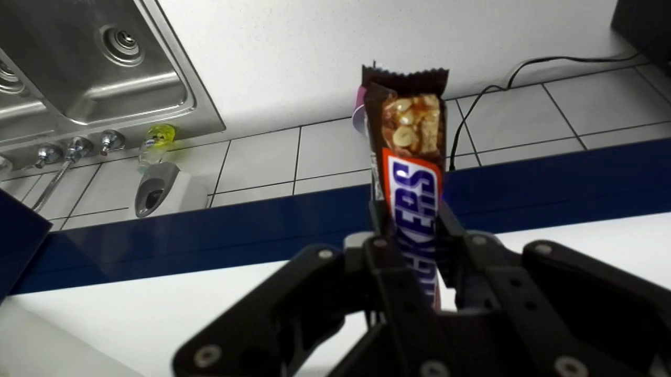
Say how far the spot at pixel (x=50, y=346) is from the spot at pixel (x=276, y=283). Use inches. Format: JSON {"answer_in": 17.4}
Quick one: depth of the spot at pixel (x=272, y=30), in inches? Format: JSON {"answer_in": 32.9}
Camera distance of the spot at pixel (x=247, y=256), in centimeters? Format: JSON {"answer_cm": 32.3}
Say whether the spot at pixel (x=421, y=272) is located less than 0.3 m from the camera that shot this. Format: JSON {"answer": true}
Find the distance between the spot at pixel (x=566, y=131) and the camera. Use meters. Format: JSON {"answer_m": 0.811}
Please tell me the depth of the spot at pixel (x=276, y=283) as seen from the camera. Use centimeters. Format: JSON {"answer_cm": 10.6}
